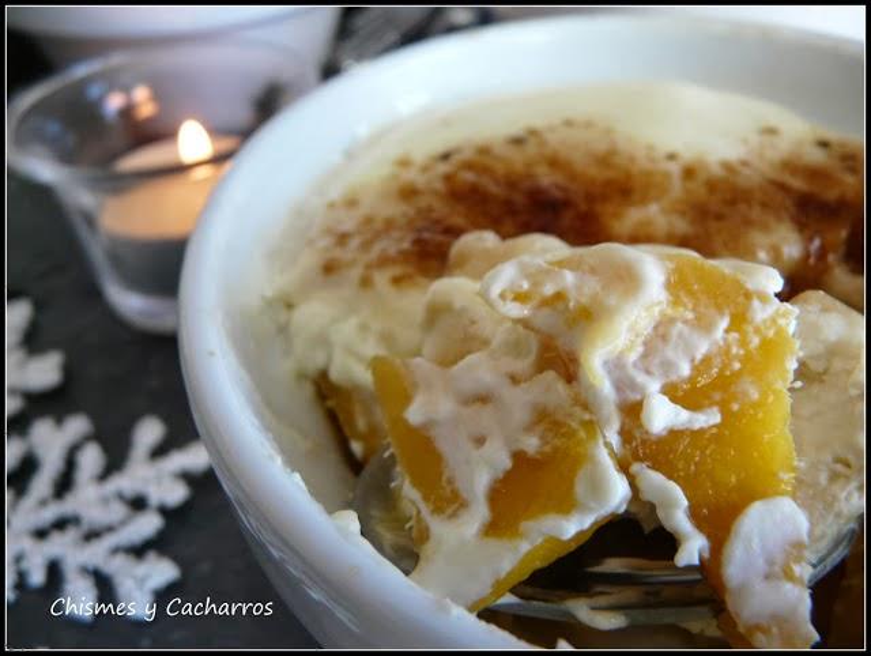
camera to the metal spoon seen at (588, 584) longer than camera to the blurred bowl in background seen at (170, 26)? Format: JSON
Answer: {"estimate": false}
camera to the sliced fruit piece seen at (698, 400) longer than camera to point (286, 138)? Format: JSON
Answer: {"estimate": false}
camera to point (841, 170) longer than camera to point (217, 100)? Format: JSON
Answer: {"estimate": false}
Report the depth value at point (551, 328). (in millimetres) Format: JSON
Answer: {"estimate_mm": 146}
